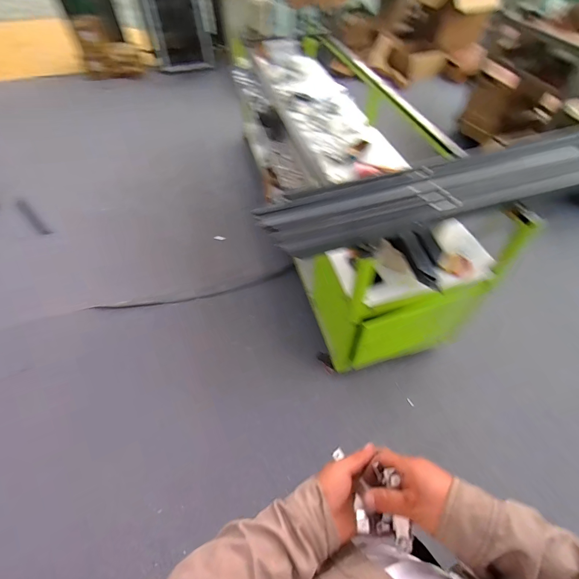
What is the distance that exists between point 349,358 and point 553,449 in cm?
111.7

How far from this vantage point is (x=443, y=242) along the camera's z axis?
1.383m

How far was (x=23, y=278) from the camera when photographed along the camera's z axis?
2085 millimetres

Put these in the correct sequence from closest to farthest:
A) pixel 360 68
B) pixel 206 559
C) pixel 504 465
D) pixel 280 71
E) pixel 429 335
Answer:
1. pixel 206 559
2. pixel 429 335
3. pixel 504 465
4. pixel 360 68
5. pixel 280 71

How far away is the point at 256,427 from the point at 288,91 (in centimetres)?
196.3

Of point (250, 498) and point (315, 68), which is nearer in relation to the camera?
point (250, 498)

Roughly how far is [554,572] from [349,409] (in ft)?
3.996

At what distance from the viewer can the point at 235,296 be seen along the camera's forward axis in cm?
202.2

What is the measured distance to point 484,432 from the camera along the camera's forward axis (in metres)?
1.450

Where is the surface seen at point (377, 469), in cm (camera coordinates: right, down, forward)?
(11.4, 23.3, 42.1)

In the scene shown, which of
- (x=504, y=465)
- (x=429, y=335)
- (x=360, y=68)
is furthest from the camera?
(x=360, y=68)

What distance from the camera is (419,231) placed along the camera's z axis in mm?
1134

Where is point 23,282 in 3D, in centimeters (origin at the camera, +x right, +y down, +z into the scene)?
(-170.0, -4.5, 208.6)

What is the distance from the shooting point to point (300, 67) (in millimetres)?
2228

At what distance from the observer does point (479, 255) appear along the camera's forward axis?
1258mm

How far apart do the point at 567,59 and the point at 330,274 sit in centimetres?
191.2

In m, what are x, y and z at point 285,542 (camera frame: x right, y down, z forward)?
(-0.005, 0.287, 0.371)

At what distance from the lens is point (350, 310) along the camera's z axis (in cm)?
117.3

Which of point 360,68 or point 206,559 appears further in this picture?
point 360,68

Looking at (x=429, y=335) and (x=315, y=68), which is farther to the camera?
(x=315, y=68)

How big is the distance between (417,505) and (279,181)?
1211 mm

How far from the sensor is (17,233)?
206.5 cm

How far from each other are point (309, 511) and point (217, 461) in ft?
3.627
